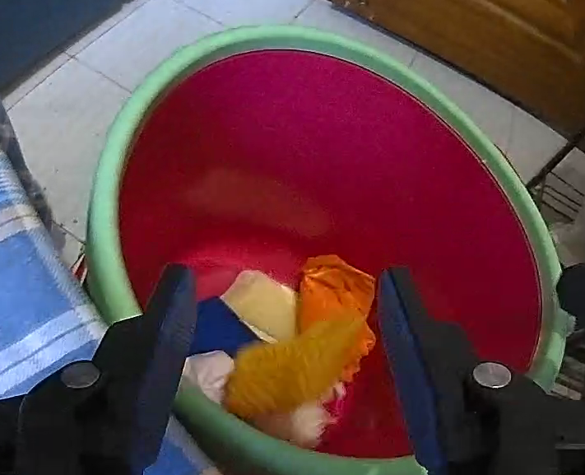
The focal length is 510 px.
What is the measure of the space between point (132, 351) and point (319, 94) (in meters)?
0.249

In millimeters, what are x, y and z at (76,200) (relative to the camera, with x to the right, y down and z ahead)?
(-352, -51, 777)

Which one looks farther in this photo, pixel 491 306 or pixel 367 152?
pixel 367 152

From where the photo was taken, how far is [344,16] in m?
1.186

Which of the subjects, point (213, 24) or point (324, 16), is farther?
point (324, 16)

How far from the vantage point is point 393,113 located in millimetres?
318

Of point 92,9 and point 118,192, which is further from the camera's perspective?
point 92,9

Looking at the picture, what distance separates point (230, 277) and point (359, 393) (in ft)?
0.495

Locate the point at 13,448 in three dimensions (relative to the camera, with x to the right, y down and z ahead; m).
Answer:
(-0.045, 0.037, 0.070)

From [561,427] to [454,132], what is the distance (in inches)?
10.41

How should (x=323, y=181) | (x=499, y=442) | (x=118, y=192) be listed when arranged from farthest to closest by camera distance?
(x=323, y=181), (x=118, y=192), (x=499, y=442)

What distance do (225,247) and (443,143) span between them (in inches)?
8.36

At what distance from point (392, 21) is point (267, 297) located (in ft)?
3.076

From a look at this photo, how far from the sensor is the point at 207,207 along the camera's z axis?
384mm

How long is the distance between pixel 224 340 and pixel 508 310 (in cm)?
23.0

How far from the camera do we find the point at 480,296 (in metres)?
0.317

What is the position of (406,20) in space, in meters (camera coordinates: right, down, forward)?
(0.281, -0.518, 1.123)

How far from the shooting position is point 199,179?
0.340m

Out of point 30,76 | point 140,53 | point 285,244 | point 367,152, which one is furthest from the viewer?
point 140,53

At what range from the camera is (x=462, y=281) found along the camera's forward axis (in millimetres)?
336

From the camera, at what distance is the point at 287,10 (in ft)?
3.750

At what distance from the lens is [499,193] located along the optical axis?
0.976 feet

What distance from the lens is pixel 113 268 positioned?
184mm
